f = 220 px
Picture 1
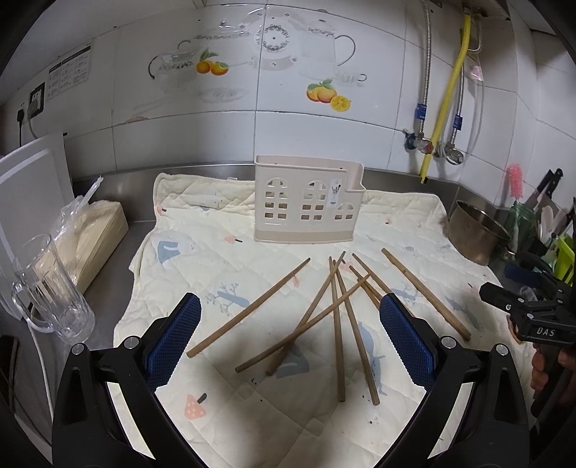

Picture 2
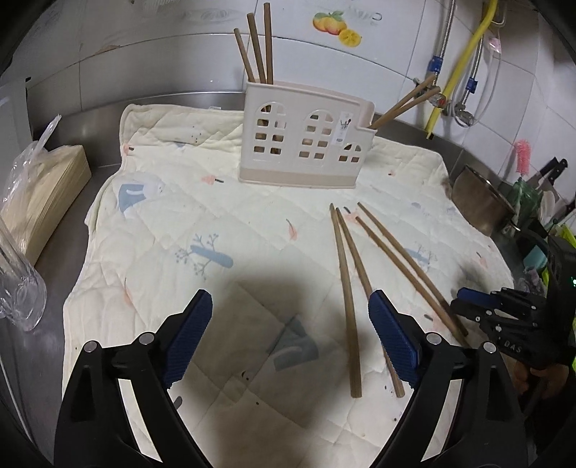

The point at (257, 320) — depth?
17.0 cm.
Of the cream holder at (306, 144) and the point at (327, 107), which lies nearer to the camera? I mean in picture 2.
The point at (327, 107).
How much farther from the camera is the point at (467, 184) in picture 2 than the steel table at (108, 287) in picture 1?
10.0 cm.
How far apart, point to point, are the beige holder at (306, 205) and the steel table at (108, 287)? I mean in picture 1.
36.1 cm.
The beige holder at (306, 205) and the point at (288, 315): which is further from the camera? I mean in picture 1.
The beige holder at (306, 205).
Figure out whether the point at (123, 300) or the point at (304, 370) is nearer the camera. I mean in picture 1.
The point at (304, 370).
